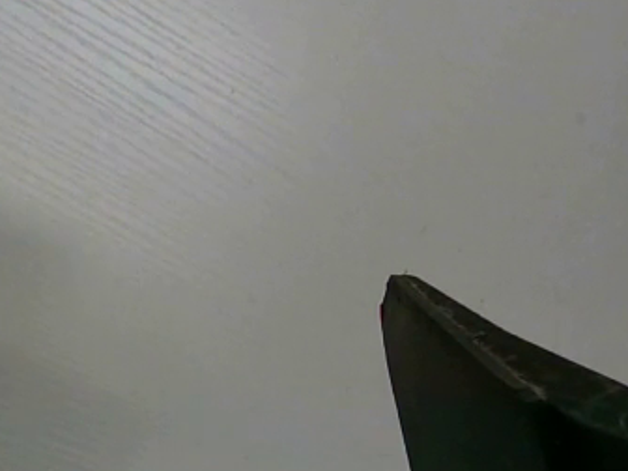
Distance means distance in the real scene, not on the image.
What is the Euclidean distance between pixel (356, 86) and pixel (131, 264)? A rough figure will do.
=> About 0.14 m
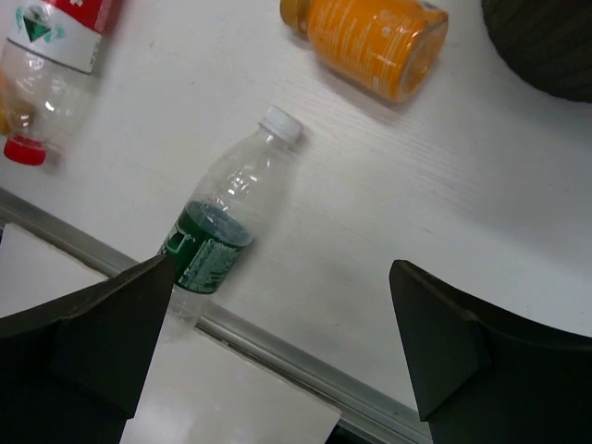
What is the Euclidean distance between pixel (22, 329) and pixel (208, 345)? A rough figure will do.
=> About 0.31 m
